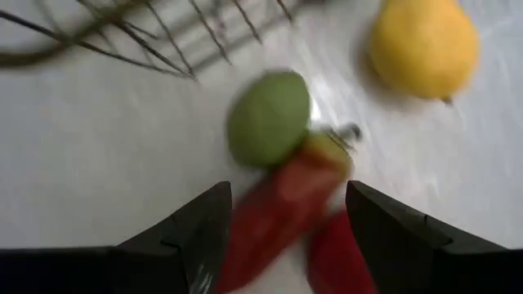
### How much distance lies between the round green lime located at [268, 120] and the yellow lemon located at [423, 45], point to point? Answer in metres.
approximately 0.092 metres

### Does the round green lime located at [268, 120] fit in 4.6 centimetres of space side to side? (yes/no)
no

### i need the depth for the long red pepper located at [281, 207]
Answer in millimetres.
approximately 146 millimetres

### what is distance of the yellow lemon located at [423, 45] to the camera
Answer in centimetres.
approximately 13.9 centimetres

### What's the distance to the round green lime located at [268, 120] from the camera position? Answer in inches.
approximately 5.5 inches

